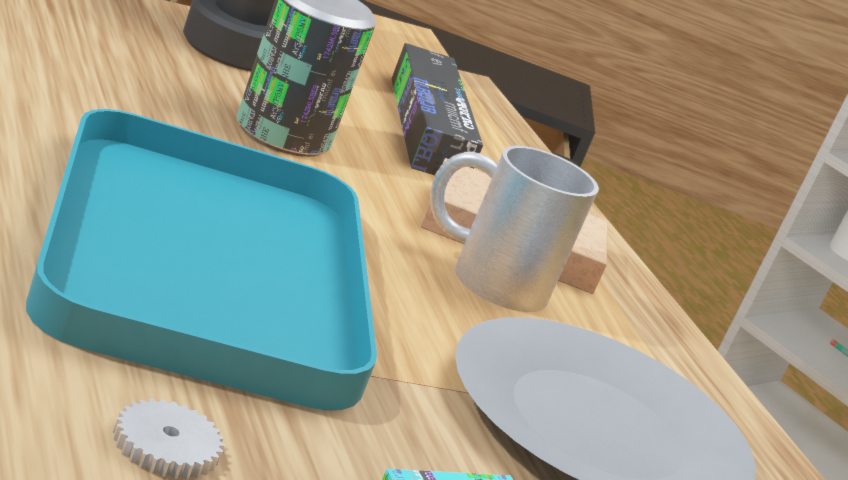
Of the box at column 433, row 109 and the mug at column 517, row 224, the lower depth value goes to the mug.
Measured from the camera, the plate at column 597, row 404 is 92.3 centimeters away.
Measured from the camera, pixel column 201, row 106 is 113.2 centimeters away.
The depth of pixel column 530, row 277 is 100.0 centimeters.
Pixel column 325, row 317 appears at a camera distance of 89.9 centimeters.
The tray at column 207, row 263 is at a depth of 90.7 centimeters.
